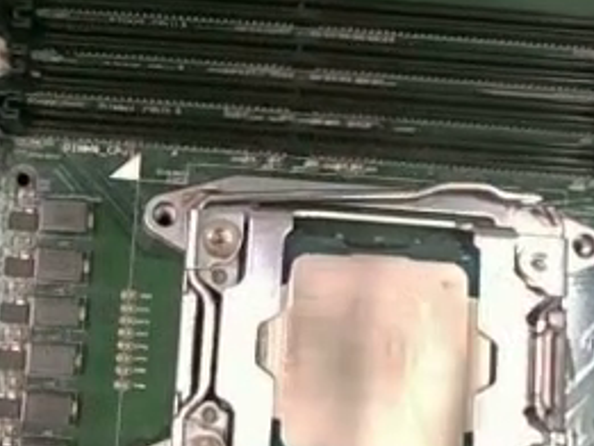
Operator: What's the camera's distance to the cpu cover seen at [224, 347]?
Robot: approximately 7.5 in
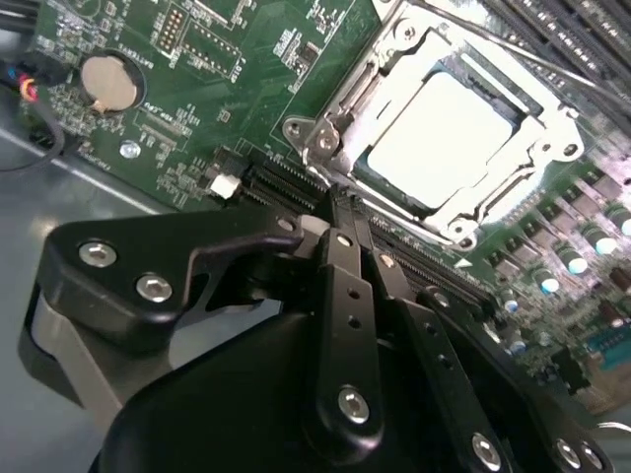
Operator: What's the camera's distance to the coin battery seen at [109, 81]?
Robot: approximately 5.6 in
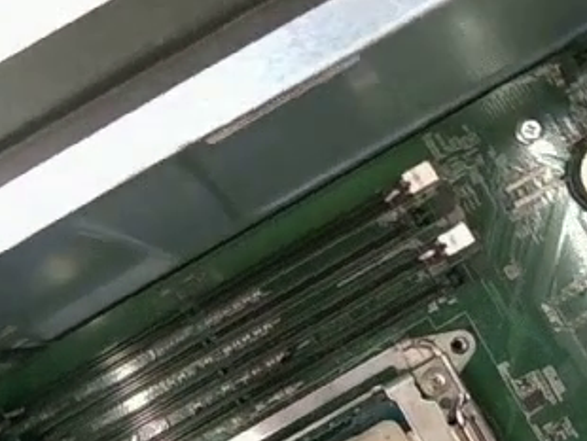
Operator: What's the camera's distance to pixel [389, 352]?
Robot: approximately 8.9 in
